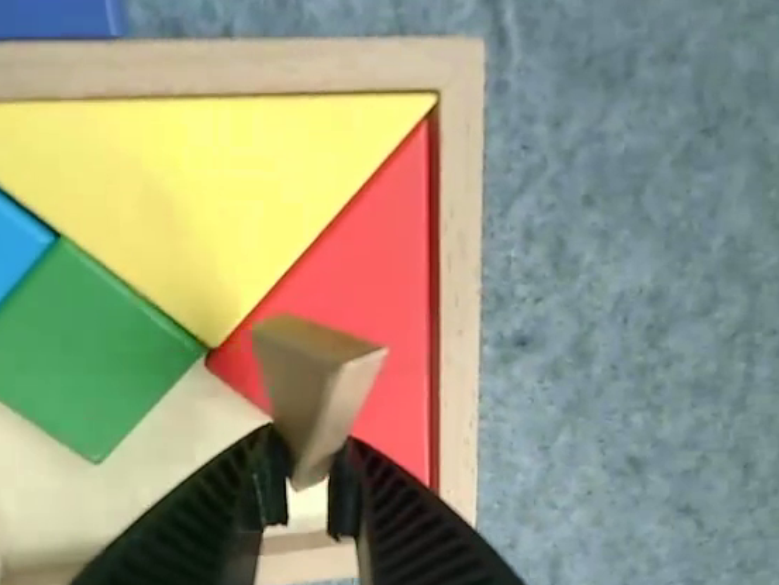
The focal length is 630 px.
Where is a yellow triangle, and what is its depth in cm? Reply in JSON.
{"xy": [197, 196], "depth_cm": 12.1}
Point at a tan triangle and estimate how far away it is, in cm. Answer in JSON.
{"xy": [328, 386], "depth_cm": 10.4}
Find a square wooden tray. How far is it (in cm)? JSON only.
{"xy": [23, 69], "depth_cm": 10.9}
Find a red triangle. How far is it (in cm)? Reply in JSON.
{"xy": [361, 281], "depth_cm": 13.4}
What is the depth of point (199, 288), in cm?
12.5
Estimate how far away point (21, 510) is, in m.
0.14
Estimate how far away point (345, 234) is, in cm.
13.0
